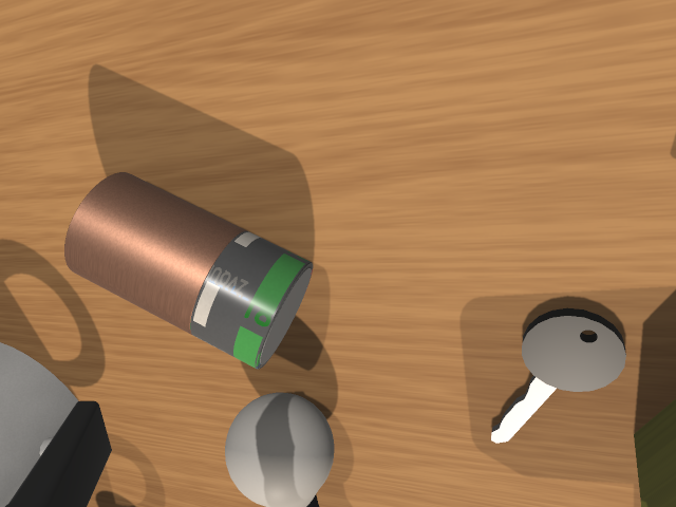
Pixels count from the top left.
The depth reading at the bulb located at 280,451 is 6.6 inches.
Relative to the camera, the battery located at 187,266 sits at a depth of 5.6 inches.
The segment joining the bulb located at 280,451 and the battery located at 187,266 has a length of 2.5 inches.
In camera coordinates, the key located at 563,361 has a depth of 5.8 inches.
